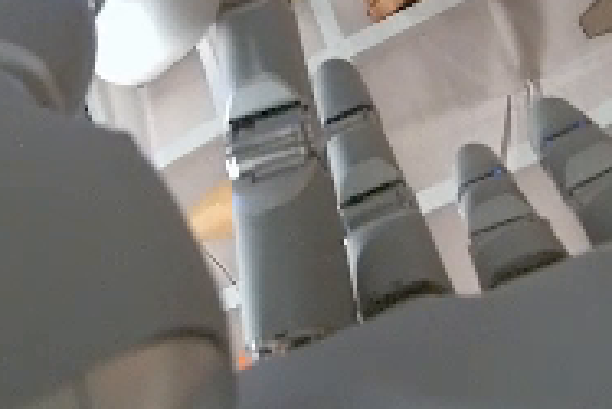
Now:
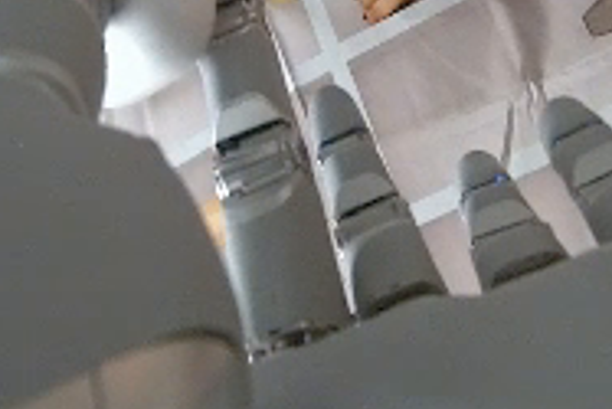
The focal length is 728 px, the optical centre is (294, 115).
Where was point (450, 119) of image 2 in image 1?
[450, 113]
